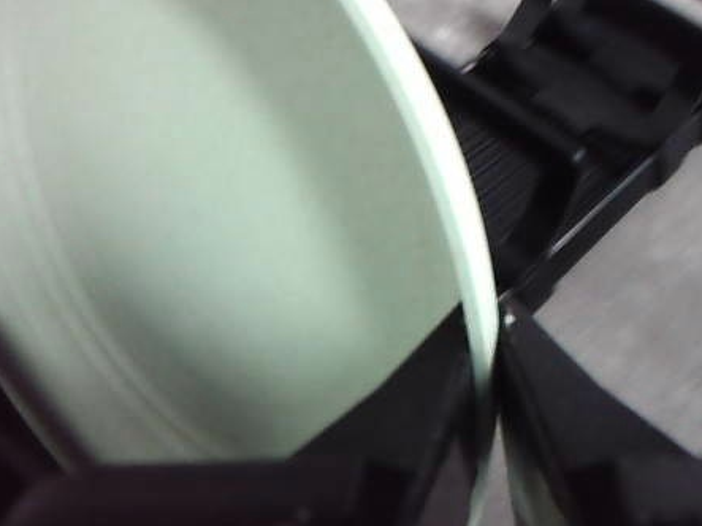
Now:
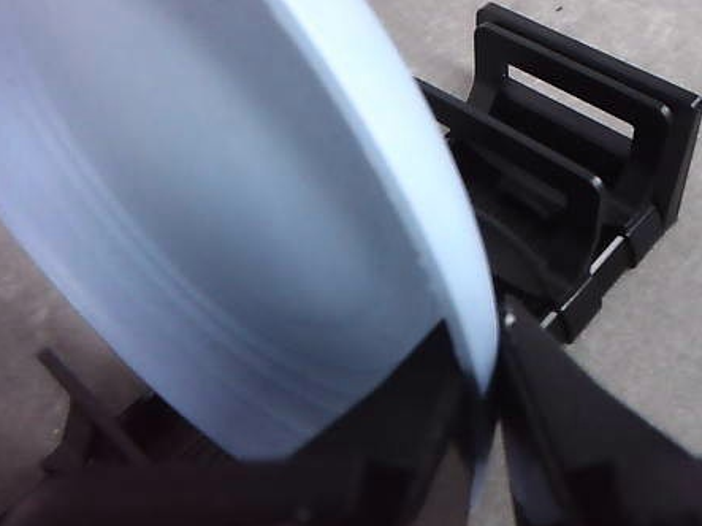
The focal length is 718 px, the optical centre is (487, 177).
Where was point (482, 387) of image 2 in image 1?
on the gripper
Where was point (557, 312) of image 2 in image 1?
[655, 156]
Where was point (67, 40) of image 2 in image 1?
out of view
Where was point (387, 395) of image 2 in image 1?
on the gripper
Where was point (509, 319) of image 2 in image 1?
on the gripper
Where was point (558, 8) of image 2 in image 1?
out of view
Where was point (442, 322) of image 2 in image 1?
on the gripper
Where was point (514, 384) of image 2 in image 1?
on the gripper
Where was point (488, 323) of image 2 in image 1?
on the gripper
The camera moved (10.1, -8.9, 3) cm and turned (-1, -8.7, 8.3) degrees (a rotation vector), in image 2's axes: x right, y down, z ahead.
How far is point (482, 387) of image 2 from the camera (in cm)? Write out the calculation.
In image 1: it moves with the camera, so can't triangulate
Depth ~ 10.7 cm
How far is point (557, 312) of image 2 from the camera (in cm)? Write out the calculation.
In image 1: (655, 156)
Lens distortion: small
Without the rotation = (655, 156) rotated by (1, 8.7, -8.3) degrees = (769, 109)
Parallax in x = 769 - 557 = 212 px
Pixels from centre = 769 - 487 = 282 px
Depth = (focal length * move right - pixels from centre * move ahead) / parallax = (718 * 10.1 - 282 * 3) / 212 = (7251.8 - 846) / 212 = 6405.8 / 212 = 30.2 cm
